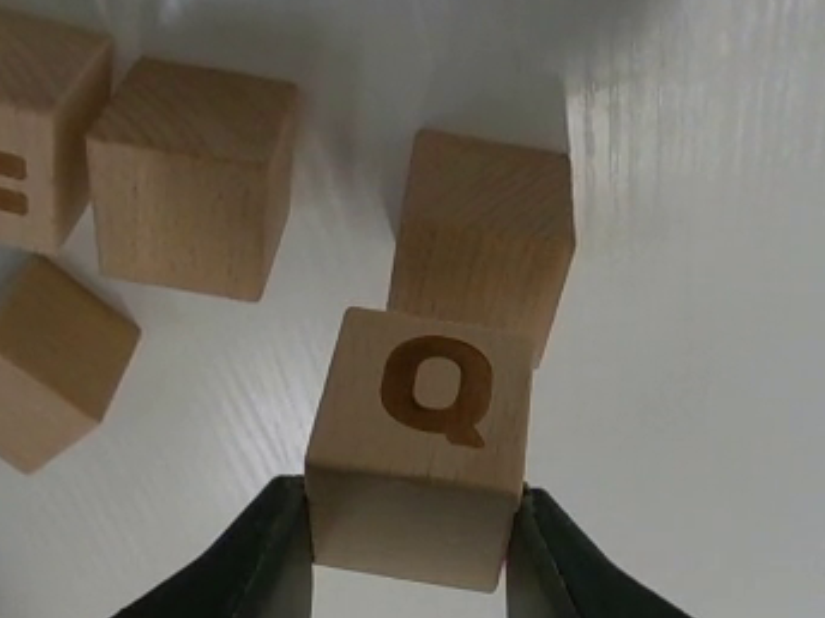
If a robot asked for the rightmost of the cube near (190, 149) and the lettered block near (418, 441) picked the cube near (190, 149), did it make a mistake? Answer: Yes
To swap the cube near (190, 149) and the lettered block near (418, 441), which way should someone at the camera slide the cube near (190, 149), right or left? Answer: Right
